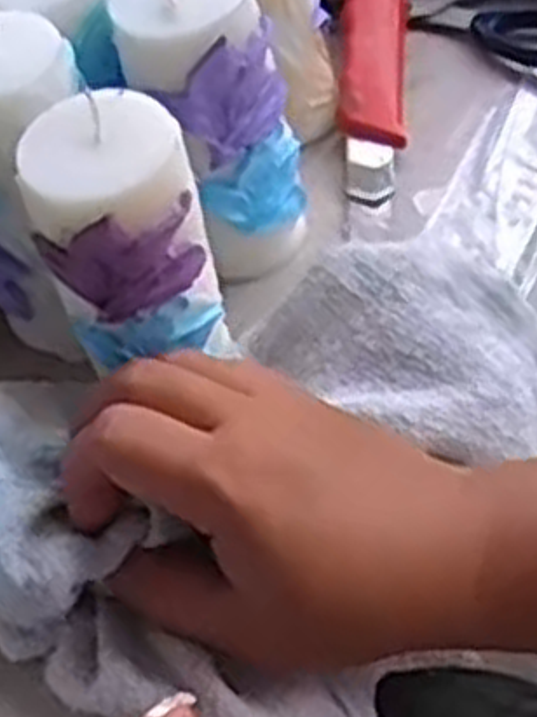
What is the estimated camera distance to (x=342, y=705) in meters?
0.366

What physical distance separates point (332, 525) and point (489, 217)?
0.575 ft

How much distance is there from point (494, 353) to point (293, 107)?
139mm

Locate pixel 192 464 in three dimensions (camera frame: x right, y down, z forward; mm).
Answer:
(-20, 28, 340)

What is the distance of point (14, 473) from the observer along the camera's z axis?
379 millimetres

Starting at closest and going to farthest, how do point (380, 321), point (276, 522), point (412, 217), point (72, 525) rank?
point (276, 522) → point (72, 525) → point (380, 321) → point (412, 217)

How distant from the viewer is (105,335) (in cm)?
40.3

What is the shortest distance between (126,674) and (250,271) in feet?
0.551

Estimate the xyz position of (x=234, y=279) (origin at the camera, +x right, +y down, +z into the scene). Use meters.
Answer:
(-0.012, -0.029, 0.467)

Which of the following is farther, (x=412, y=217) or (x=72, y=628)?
(x=412, y=217)

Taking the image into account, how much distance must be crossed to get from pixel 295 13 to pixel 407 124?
0.065 metres

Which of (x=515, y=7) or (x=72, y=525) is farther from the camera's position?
(x=515, y=7)

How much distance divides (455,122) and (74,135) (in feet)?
0.640

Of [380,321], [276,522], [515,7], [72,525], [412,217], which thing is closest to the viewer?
[276,522]

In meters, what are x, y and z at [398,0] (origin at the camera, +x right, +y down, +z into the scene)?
(0.055, -0.150, 0.535)

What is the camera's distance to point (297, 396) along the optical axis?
1.241 ft

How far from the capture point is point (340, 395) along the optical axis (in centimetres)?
41.9

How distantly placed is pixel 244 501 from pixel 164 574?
1.86 inches

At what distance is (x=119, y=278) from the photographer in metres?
0.375

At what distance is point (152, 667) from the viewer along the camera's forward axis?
36.3 centimetres

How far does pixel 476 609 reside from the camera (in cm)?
34.3

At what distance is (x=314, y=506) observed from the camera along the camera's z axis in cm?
33.9

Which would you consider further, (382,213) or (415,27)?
(415,27)
